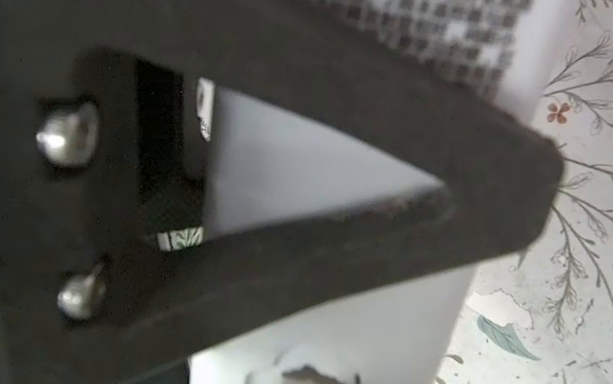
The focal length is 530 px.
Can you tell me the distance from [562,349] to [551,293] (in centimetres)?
2.4

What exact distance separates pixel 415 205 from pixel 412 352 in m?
0.03

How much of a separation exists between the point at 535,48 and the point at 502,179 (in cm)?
1.7

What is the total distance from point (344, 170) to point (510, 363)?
21.1 cm

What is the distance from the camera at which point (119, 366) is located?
76mm

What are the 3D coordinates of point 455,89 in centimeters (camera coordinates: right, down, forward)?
(1.9, -1.2, 6.6)

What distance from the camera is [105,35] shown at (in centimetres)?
5.5

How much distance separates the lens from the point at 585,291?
24.3cm

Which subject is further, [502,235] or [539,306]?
[539,306]

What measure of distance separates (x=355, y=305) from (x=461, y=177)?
2.7 cm

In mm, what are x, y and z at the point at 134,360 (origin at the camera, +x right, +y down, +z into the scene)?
(-24, 22, 77)

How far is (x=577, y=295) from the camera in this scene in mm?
244

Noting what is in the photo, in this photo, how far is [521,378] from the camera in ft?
0.81

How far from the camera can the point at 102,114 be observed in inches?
2.49

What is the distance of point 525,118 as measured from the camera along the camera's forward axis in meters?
0.07

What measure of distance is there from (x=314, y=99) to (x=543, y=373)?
22.6 centimetres

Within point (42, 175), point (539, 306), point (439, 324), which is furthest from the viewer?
point (539, 306)

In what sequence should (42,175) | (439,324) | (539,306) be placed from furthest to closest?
(539,306) > (439,324) > (42,175)

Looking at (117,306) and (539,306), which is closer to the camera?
(117,306)

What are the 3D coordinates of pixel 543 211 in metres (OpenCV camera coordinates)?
(0.034, 0.002, 0.075)

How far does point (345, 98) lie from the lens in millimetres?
63

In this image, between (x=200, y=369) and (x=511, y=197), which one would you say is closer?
(x=511, y=197)

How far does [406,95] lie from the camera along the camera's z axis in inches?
2.51
